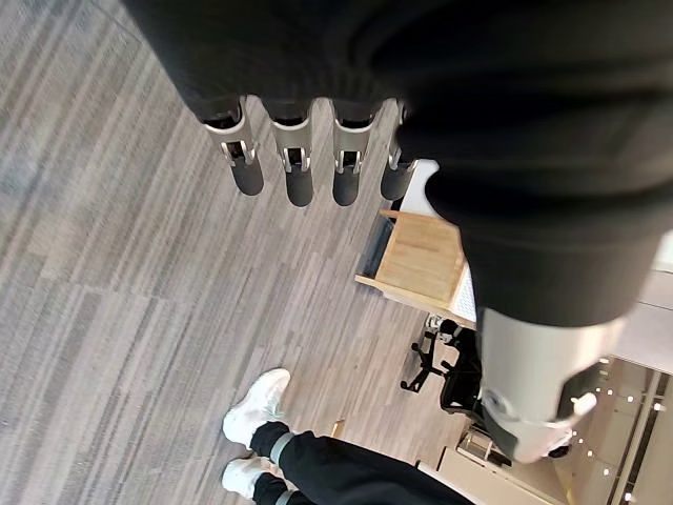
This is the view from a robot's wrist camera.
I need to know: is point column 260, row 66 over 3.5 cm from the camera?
Yes
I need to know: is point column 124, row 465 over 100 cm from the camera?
No
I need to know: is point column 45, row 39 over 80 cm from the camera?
No
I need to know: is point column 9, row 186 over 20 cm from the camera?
Yes
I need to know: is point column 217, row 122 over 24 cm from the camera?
No
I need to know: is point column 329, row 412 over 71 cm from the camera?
Yes
